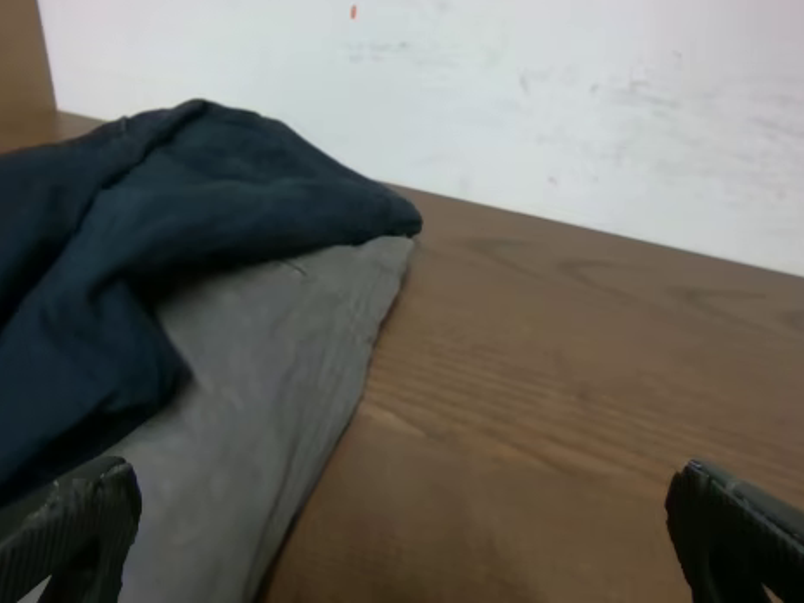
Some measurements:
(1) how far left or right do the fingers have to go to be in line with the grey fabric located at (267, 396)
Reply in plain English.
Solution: 6.8 centimeters left or so.
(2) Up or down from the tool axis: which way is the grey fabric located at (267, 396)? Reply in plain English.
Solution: In gripper coordinates, pointing straight at the grey fabric located at (267, 396) requires the gripper to move down.
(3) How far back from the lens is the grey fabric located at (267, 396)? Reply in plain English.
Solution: The grey fabric located at (267, 396) sits about 27.2 centimeters away.
